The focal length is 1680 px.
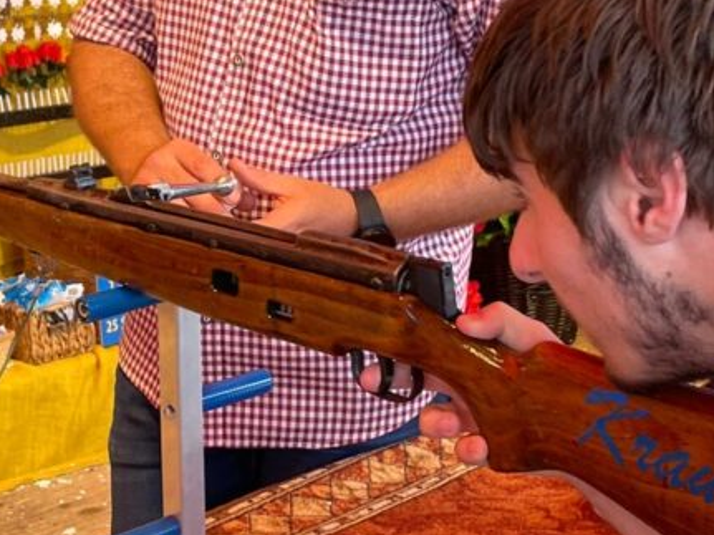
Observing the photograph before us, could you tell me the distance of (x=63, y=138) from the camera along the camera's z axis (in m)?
4.08

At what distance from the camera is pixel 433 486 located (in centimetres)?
183

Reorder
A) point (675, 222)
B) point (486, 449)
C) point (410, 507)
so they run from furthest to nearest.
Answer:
point (410, 507), point (486, 449), point (675, 222)

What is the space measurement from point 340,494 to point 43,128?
2.43 m

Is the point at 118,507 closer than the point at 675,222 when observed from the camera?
No

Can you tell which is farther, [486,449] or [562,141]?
[486,449]

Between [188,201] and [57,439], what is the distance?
2076 millimetres

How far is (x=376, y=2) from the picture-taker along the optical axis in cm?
178

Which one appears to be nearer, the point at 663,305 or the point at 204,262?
the point at 663,305

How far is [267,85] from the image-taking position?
5.98ft

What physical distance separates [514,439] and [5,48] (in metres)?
2.90

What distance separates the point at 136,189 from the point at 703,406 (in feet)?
1.89

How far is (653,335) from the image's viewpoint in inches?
42.2

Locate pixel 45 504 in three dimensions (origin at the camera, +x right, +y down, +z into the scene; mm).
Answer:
(-662, 504, 3539)

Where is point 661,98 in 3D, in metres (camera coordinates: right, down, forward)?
(0.18, -0.10, 0.99)

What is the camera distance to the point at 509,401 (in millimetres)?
1207

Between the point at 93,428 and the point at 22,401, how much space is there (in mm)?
223

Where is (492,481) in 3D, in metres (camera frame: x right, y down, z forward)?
(0.15, 0.24, 1.86)

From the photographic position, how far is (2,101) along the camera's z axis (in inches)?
153

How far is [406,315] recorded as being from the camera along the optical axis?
126 centimetres

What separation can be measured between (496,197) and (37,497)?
2.08 metres

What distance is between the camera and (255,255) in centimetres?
133

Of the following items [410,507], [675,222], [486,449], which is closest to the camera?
[675,222]
